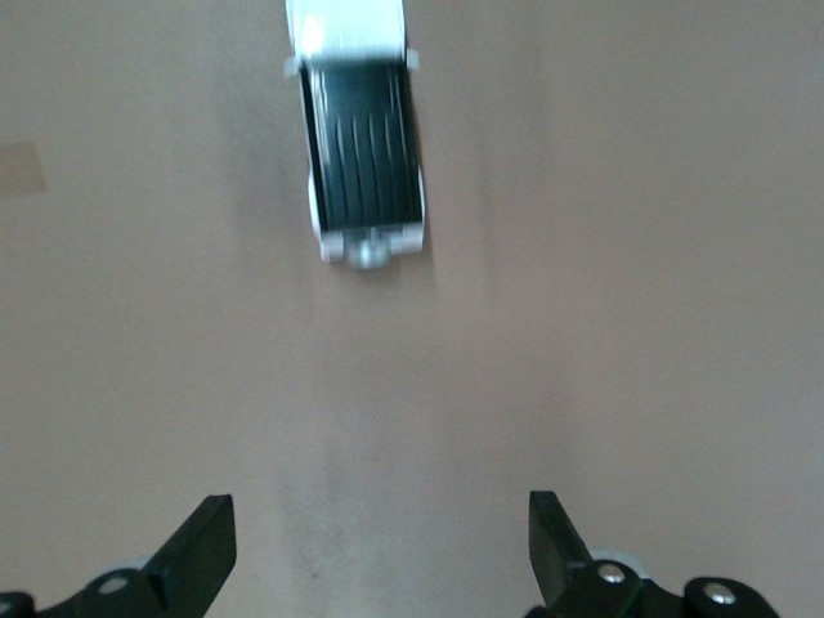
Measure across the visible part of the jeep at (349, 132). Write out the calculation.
Real size: about 4.7 cm
Opposite edges: (306, 135), (414, 129)
Size in the image = sqrt((414 - 306)^2 + (135 - 129)^2) = 108 px
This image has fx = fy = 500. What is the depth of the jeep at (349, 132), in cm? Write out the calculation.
Distance from the camera = focal length * real size / size in the image = 500 * 4.7 / 108 = 21.8 cm
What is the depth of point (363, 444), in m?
0.269
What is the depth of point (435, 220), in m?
0.259
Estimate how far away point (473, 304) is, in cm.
26.7
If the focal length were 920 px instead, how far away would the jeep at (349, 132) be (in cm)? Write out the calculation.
Distance from the camera = focal length * real size / size in the image = 920 * 4.7 / 108 = 40.0 cm
